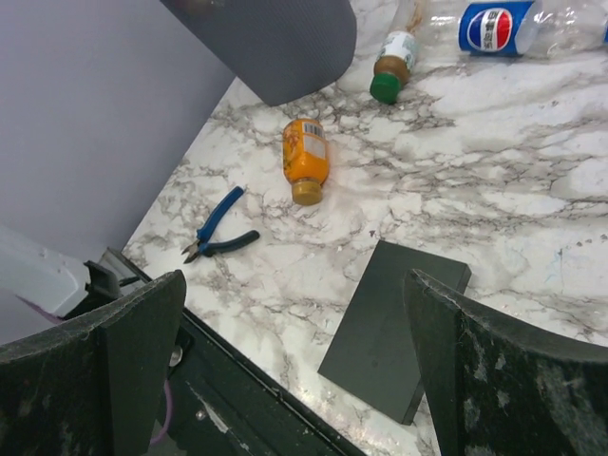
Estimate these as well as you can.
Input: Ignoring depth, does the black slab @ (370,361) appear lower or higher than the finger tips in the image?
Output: lower
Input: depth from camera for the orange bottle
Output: 50.9 centimetres
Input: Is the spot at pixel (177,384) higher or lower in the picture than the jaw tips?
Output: lower
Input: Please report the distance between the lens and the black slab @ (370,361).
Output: 36.1 centimetres
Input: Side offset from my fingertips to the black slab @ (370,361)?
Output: 6.8 centimetres to the right
